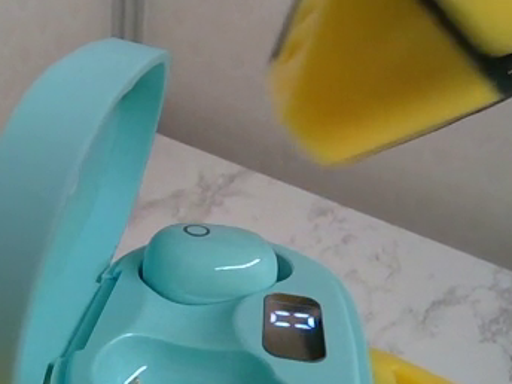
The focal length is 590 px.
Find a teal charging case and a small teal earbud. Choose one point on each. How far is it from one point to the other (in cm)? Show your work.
Teal charging case: pixel (200, 363), depth ≈ 7.3 cm
Small teal earbud: pixel (197, 264), depth ≈ 8.7 cm
Gap in the image plane ≈ 1.1 cm
Depth gap = 8.7 - 7.3 = 1.4 cm
Straight-line distance = √(gap in the image plane² + depth gap²) = √(1.1² + 1.4²) = 1.8 cm
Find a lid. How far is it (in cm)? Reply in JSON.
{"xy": [54, 197], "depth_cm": 5.8}
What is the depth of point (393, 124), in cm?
12.7
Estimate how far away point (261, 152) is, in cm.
86.6
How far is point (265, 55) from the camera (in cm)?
79.3
